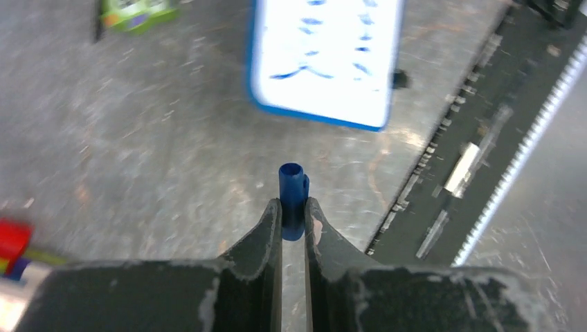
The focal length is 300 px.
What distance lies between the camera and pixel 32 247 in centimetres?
33.5

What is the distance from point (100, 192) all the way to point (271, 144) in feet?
0.665

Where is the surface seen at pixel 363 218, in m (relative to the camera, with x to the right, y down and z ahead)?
(0.084, 0.065, 0.383)

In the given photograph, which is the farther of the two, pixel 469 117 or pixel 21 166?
pixel 469 117

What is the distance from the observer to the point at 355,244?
0.387 meters

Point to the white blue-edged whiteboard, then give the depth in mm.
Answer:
(331, 96), 256 mm

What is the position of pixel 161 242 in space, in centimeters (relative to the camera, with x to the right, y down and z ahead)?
(-16.2, 8.9, 35.4)

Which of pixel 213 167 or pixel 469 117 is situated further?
pixel 469 117

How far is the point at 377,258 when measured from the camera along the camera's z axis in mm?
391

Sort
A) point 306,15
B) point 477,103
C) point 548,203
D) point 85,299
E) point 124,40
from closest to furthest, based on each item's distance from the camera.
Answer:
point 85,299 < point 306,15 < point 124,40 < point 477,103 < point 548,203

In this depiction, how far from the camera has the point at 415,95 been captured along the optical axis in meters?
0.373

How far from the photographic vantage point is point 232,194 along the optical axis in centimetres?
35.8

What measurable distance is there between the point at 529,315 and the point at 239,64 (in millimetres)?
350

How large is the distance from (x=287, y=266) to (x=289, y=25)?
11.10 inches

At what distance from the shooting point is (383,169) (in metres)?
0.379

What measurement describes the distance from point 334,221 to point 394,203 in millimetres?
82

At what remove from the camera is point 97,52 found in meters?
0.320

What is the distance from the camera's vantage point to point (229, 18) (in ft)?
1.096
